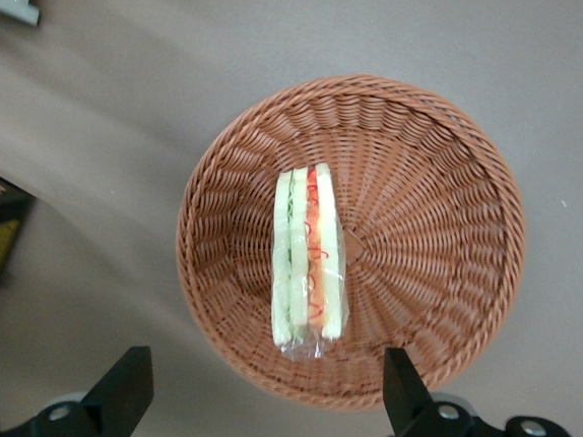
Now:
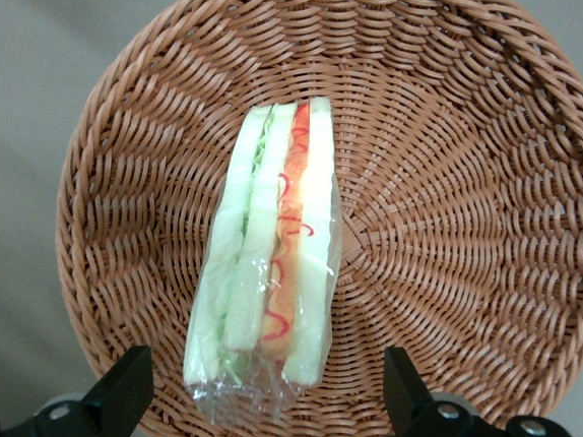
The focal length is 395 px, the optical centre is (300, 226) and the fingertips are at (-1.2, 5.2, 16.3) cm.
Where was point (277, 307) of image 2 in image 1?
[315, 300]
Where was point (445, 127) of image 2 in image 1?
[407, 163]
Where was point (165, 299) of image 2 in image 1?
[244, 298]
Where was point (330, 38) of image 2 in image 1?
[322, 121]
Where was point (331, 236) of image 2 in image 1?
[338, 256]
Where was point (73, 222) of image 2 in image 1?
[187, 262]
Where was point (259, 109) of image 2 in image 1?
[284, 174]
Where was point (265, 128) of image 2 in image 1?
[291, 189]
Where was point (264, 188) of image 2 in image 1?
[297, 232]
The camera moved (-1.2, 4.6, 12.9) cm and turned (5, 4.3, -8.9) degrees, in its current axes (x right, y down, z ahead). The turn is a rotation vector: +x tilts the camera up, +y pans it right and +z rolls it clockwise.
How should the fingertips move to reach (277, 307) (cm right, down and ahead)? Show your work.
Same point in image 1: (315, 300)
Lens distortion: small, but the point shifts too little to triangulate reliably
Depth ≈ 14.5 cm
Right of the camera = (x - centre x) × depth / focal length = (277 - 300) × 14.5 / 395 = -0.8 cm
Down from the camera = (y - centre y) × depth / focal length = (307 - 226) × 14.5 / 395 = 3.0 cm
Offset = (right, down, depth) - fingertips = (-0.8, 3.0, 14.5) - (-1.2, 5.2, 16.3) = (0.4, -2.2, -1.8) cm
Is that point where the fingertips would close? no
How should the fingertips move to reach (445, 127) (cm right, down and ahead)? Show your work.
Same point in image 1: (407, 163)
Lens distortion: small
Corrected for the turn = (407, 163) rotated by (-5, -4.3, 8.9) degrees = (381, 213)
Parallax in y = 213 - 127 = 86 px
Pixels from centre = 213 - 226 = -13 px
Depth = (focal length × move down - pixels from centre × move ahead) / parallax = (395 × 4.6 - (-13) × 12.9) / 86 = (1817 - (-167.7)) / 86 = 1984.7 / 86 = 23.1 cm
Right of the camera = (x - centre x) × depth / focal length = (445 - 300) × 23.1 / 395 = 8.5 cm
Down from the camera = (y - centre y) × depth / focal length = (127 - 226) × 23.1 / 395 = -5.8 cm
Offset = (right, down, depth) - fingertips = (8.5, -5.8, 23.1) - (-1.2, 5.2, 16.3) = (9.7, -11.0, 6.8) cm
Is that point where the fingertips would close? no
